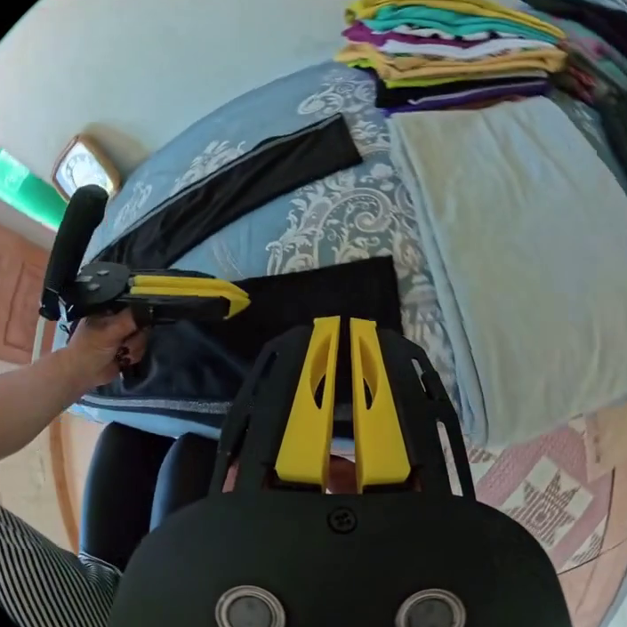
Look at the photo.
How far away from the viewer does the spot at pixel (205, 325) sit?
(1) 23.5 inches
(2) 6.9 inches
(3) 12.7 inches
(3) 12.7 inches
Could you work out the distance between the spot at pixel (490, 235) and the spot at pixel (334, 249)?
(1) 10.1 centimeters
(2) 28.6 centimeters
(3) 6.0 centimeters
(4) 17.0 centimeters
(4) 17.0 centimeters
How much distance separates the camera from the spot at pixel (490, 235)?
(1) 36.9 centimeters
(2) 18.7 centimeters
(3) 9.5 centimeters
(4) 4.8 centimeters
(2) 18.7 centimeters
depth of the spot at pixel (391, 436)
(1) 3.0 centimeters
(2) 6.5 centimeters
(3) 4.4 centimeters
(2) 6.5 centimeters
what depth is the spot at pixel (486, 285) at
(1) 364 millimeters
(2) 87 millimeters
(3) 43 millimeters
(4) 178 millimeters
(4) 178 millimeters
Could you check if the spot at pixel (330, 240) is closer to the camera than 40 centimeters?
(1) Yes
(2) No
(1) Yes
